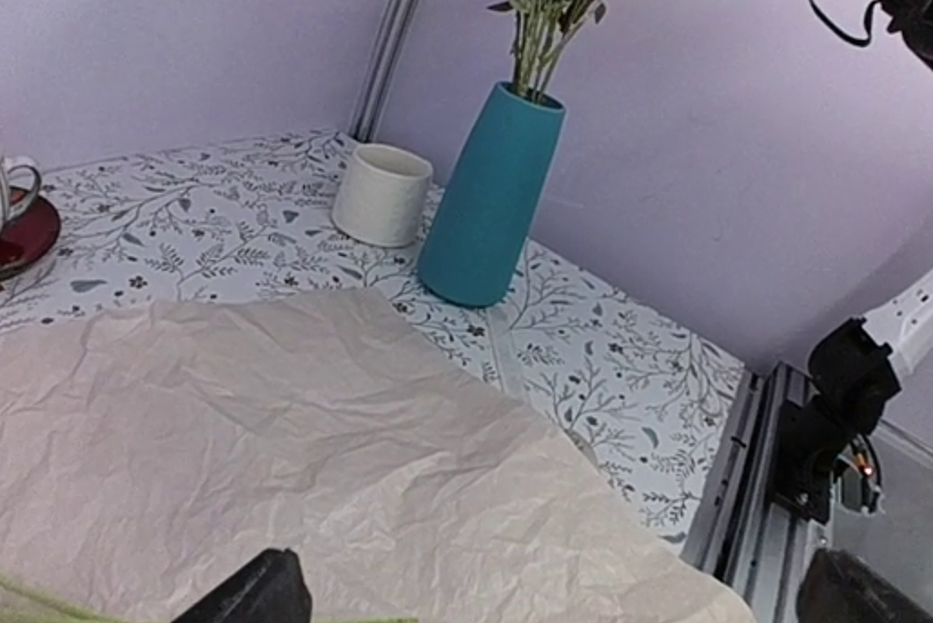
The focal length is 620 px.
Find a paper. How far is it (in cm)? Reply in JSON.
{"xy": [167, 440], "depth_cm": 32.6}
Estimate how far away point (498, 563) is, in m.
0.344
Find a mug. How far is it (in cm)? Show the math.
Position in the image: (378, 211)
Edge pixels: (341, 182), (422, 208)
Span in pixels = √((422 − 341)² + (208 − 182)²) = 85 px
Real span ≈ 9.3 cm
Distance from the camera = focal length × real span / span in pixels = 620 × 9.3 / 85 = 67.8 cm
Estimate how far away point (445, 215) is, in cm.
58.7
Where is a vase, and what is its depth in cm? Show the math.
Position in the image: (481, 222)
Edge pixels: (449, 181), (534, 213)
Span in pixels = √((534 − 449)² + (213 − 181)²) = 91 px
Real span ≈ 8.6 cm
Distance from the camera = focal length × real span / span in pixels = 620 × 8.6 / 91 = 58.6 cm
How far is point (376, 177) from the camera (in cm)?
61.4
